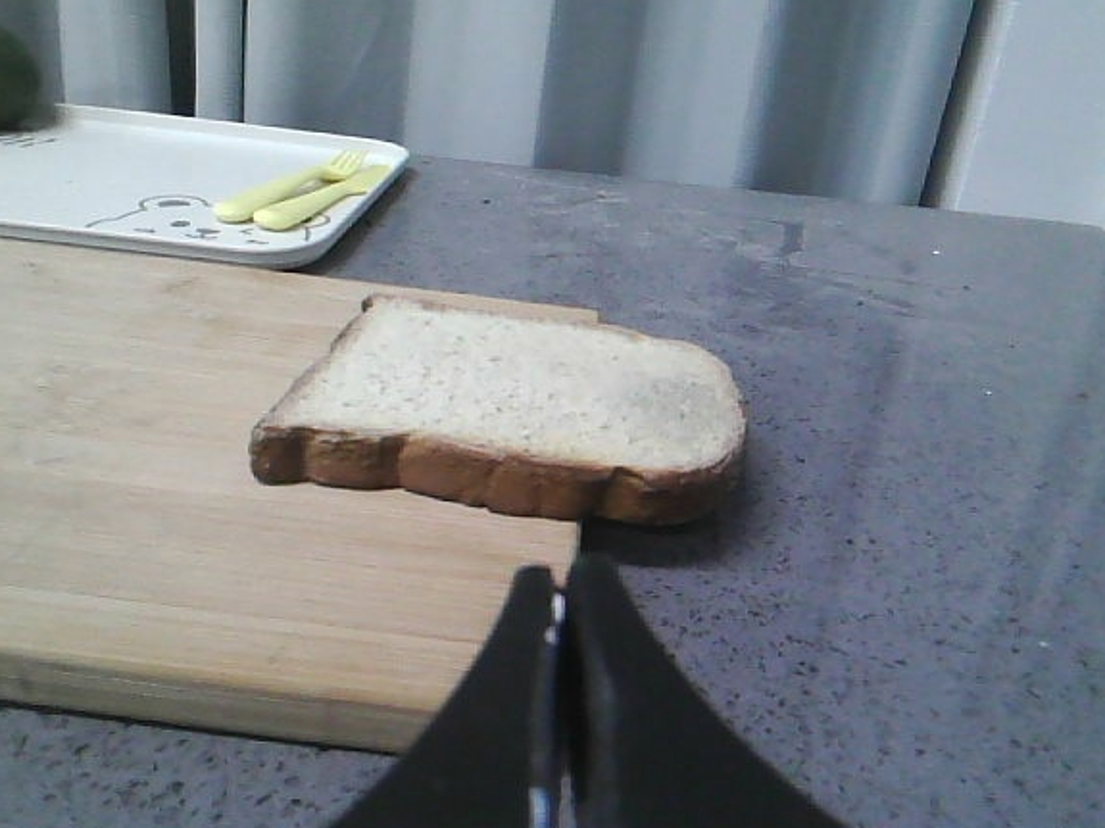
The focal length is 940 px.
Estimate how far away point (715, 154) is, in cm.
74.3
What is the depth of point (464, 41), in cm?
71.9
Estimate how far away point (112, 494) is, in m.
0.254
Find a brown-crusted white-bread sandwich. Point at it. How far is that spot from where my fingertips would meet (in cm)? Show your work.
Where the fingertips would meet: at (579, 633), depth ~ 11.7 cm
Brown-crusted white-bread sandwich: at (564, 419), depth ~ 28.2 cm
Ahead = object depth - fingertip depth = 28.2 - 11.7 = 16.5 cm
Right of the fingertips ~ 0.0 cm
Down from the fingertips ~ -1.8 cm
Straight-line distance = sqrt(ahead**2 + right**2 + down**2) = sqrt(16.5**2 + 0.0**2 + (-1.8)**2) = 16.6 cm
